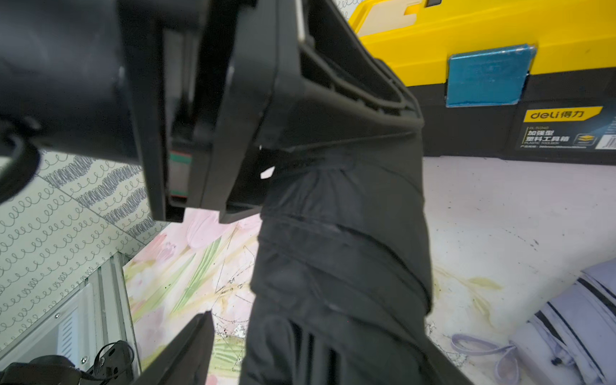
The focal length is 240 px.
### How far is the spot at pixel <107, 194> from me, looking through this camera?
approx. 0.452 metres

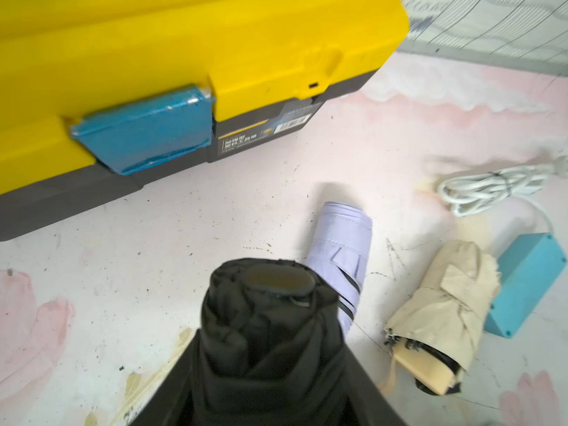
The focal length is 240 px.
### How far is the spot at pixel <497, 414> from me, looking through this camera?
approx. 0.335 metres

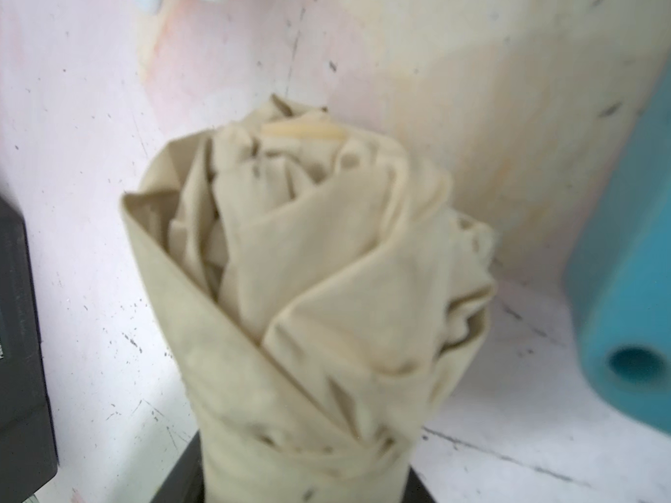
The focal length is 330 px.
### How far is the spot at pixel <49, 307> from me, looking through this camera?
approx. 0.232 metres

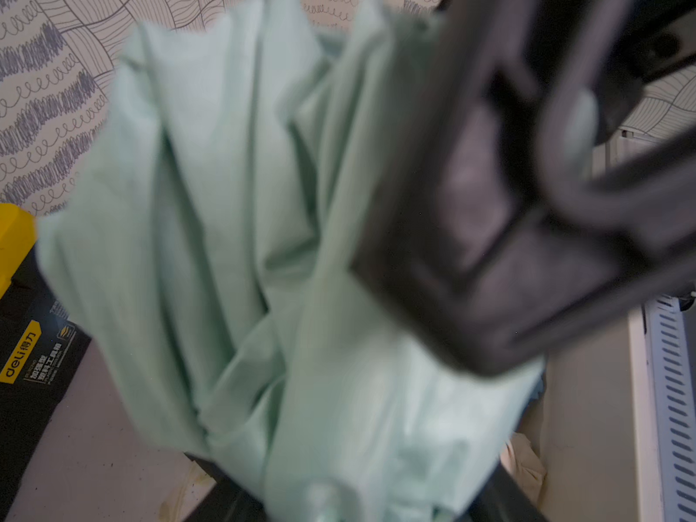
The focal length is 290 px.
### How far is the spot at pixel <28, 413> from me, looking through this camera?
approx. 0.318 metres

